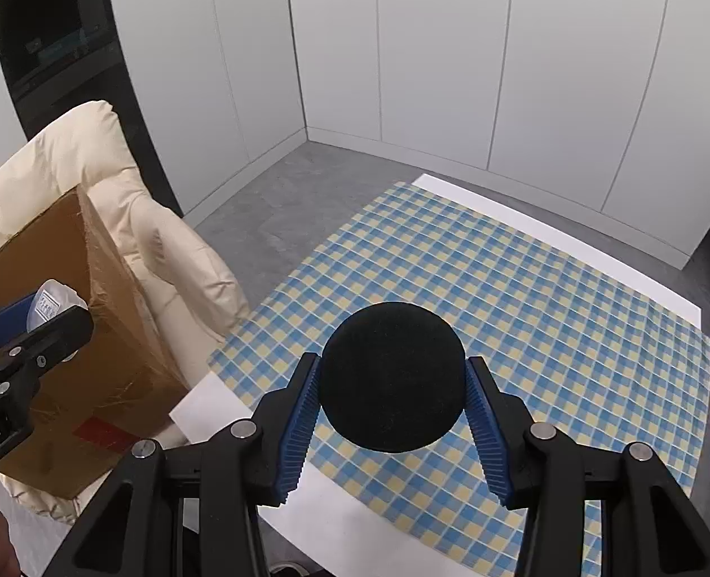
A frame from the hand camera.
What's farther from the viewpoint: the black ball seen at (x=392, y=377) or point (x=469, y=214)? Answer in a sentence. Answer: I think point (x=469, y=214).
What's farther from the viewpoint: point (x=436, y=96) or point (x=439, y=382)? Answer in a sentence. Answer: I think point (x=436, y=96).
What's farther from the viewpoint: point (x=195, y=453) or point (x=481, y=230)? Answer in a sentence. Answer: I think point (x=481, y=230).
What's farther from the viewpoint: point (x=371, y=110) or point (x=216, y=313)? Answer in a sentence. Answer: I think point (x=371, y=110).
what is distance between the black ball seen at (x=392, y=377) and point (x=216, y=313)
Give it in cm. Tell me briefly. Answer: Straight line: 36.3 cm.
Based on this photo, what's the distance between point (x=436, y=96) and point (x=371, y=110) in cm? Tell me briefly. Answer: Around 30.8 cm, point to point.
